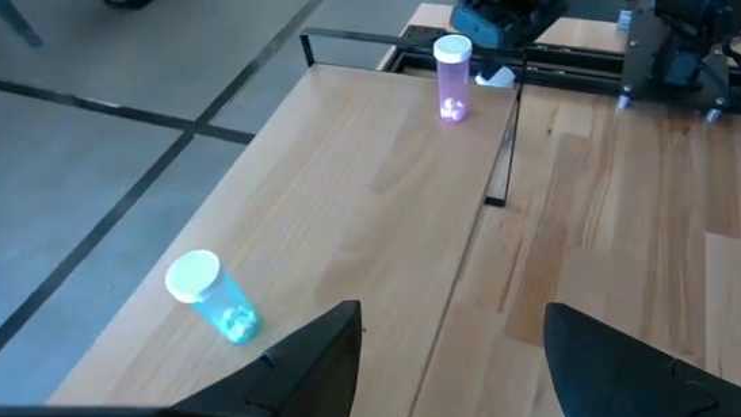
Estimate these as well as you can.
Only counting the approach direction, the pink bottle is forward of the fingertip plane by 26 centimetres.
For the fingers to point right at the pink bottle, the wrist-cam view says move up.
